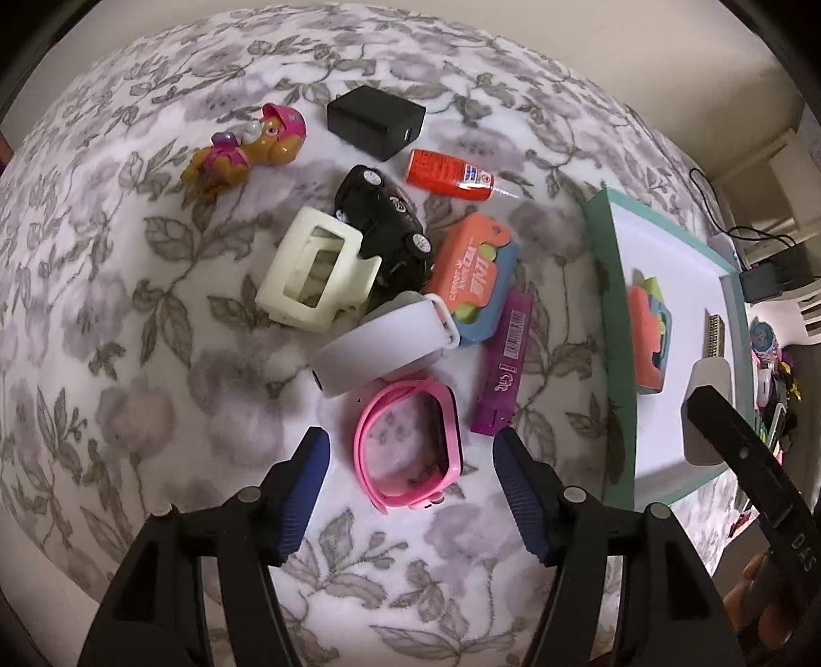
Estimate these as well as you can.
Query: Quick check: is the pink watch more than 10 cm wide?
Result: No.
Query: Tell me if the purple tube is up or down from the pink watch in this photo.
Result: up
